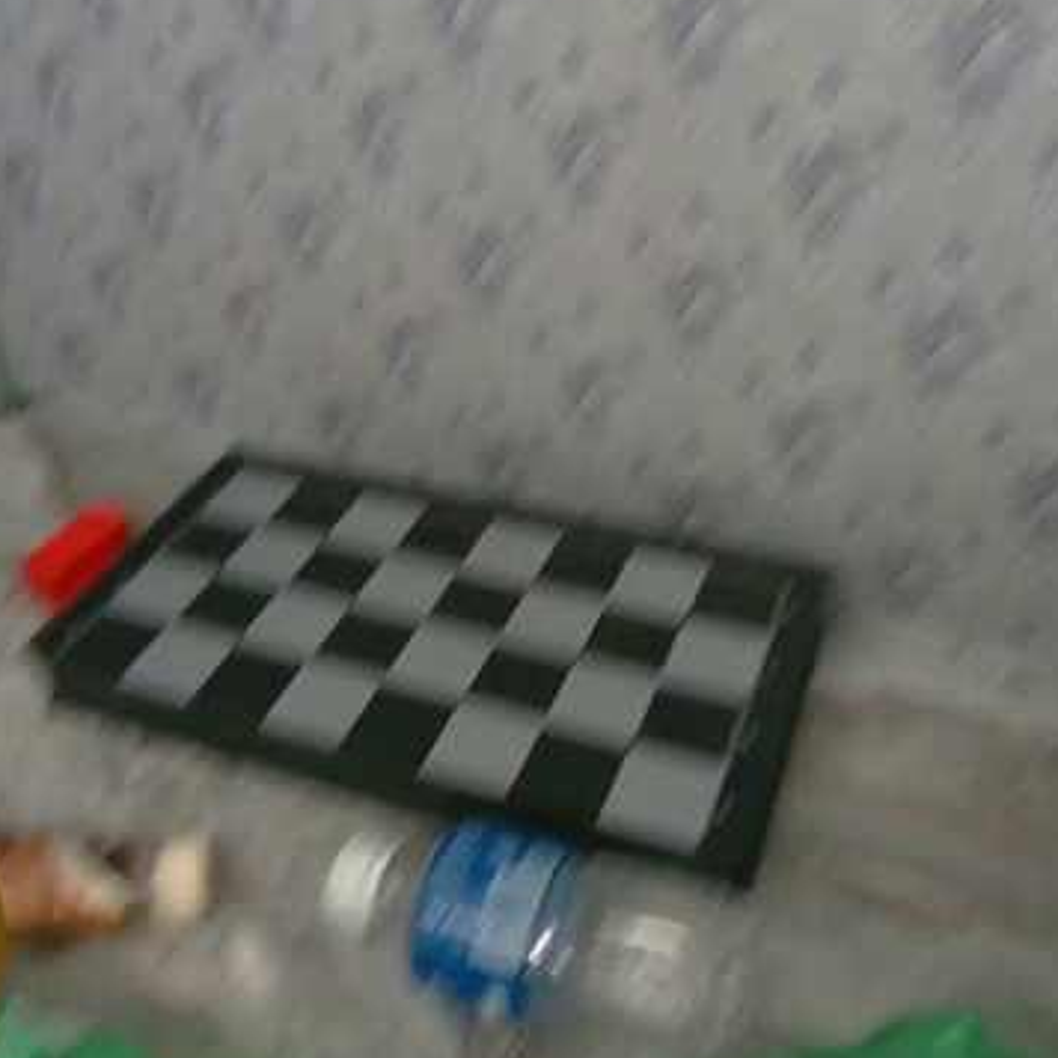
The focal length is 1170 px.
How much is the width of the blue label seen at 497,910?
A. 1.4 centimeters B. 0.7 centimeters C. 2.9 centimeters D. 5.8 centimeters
D.
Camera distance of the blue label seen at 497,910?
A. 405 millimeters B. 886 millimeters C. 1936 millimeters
A.
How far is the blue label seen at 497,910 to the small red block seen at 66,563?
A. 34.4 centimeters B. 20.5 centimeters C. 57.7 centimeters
A.
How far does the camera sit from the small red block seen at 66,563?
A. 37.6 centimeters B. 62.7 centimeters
B.
